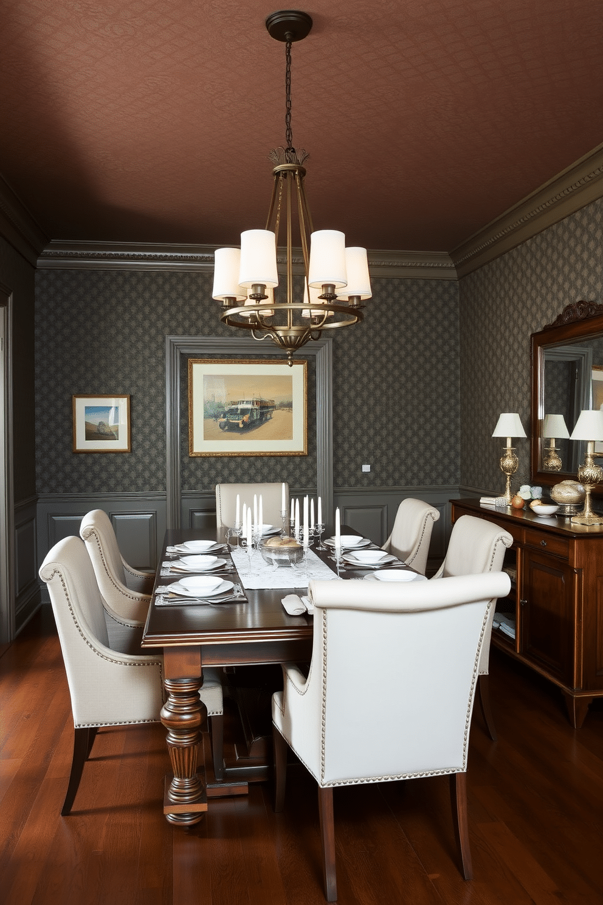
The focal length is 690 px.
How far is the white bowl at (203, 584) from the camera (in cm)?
267.6
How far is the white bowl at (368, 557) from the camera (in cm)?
316.6
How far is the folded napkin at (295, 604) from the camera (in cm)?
239.6
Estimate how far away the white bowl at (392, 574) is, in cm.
267.6
